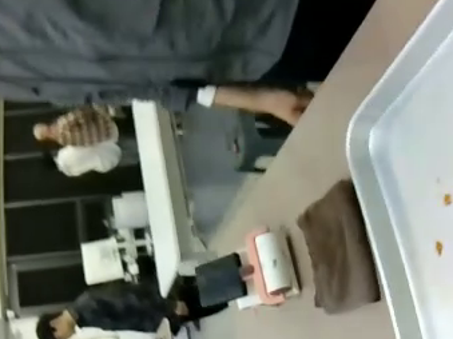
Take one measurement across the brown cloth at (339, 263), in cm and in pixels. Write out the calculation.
Real size ~ 16.4 cm
Endpoints: (324, 196), (350, 310)
Size in the image = sqrt((350 - 324)**2 + (310 - 196)**2) = 117 px
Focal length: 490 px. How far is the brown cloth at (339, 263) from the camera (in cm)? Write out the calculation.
Depth = focal length * real size / size in the image = 490 * 16.4 / 117 = 68.7 cm
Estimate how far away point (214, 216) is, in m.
4.48
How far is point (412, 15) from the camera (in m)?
0.45
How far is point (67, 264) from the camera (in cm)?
680.7
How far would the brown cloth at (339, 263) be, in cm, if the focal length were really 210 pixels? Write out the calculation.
Depth = focal length * real size / size in the image = 210 * 16.4 / 117 = 29.4 cm
